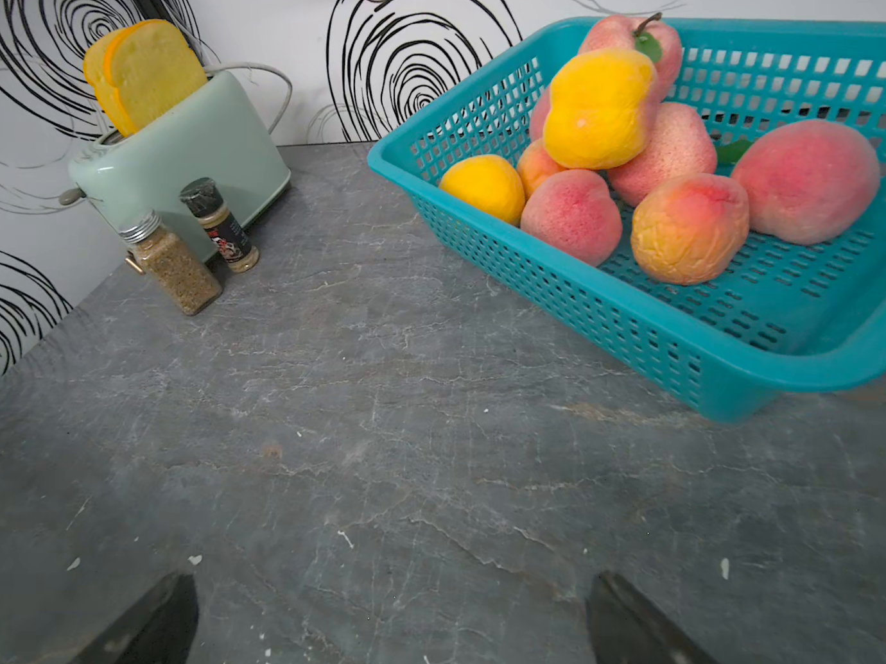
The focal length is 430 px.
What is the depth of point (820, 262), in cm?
28.9
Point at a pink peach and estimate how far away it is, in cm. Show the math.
Pixel: (810, 169)
Endpoints: (788, 125), (832, 237)
Apparent span = sqrt((832 - 788)^2 + (237 - 125)^2) = 120 px
Physical span: about 7.2 cm
Distance from the camera = focal length * physical span / apparent span = 430 * 7.2 / 120 = 25.8 cm
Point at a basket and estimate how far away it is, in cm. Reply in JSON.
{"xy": [810, 315], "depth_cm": 26.8}
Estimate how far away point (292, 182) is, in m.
0.66
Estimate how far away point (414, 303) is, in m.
0.40
